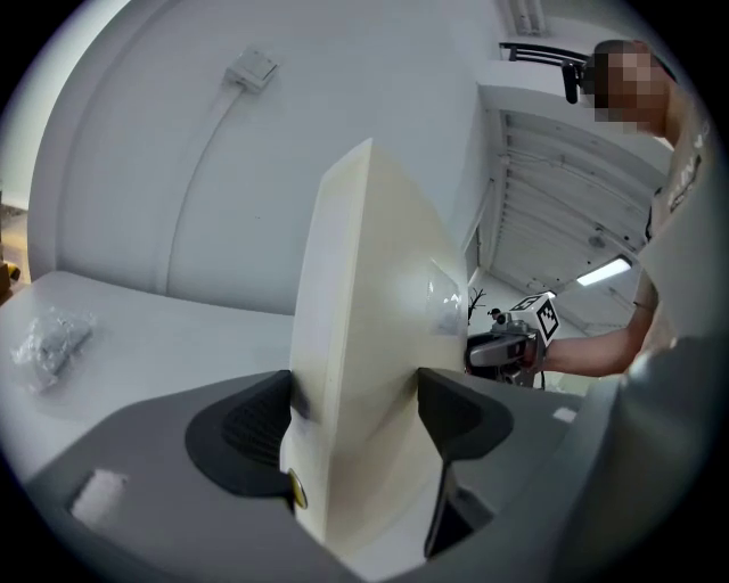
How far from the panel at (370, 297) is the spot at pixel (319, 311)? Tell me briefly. About 1.0 in.
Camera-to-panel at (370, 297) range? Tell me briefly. That's 2.9 in.
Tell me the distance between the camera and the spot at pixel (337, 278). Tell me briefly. The spot at pixel (337, 278) sits about 2.9 in away.
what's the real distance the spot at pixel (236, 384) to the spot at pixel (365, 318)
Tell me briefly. I'd say 2.4 in.
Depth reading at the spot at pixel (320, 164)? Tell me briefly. Approximately 15.1 in.
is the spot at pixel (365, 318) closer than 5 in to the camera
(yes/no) Yes.
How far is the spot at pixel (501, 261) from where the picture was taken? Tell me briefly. The spot at pixel (501, 261) sits about 146.3 in away.
